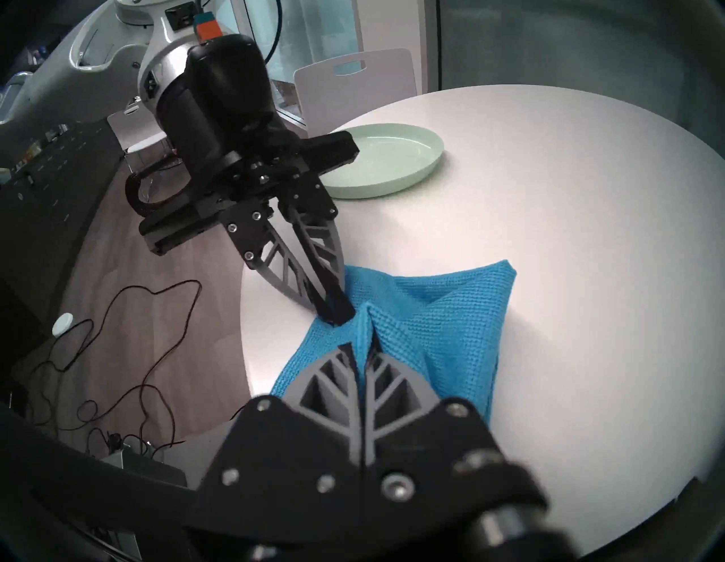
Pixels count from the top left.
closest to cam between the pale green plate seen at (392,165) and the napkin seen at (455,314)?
The nearer one is the napkin.
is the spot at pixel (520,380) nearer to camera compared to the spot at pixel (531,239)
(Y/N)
Y
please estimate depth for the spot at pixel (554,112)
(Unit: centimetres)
It's roughly 41.4 cm from the lens.
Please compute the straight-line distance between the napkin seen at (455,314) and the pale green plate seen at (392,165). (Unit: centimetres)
Looks like 25.3 cm.
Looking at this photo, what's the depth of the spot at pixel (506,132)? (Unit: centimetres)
It's about 36.8 cm away.
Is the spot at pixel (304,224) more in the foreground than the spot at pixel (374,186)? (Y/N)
Y
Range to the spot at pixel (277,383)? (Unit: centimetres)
15.5 cm.
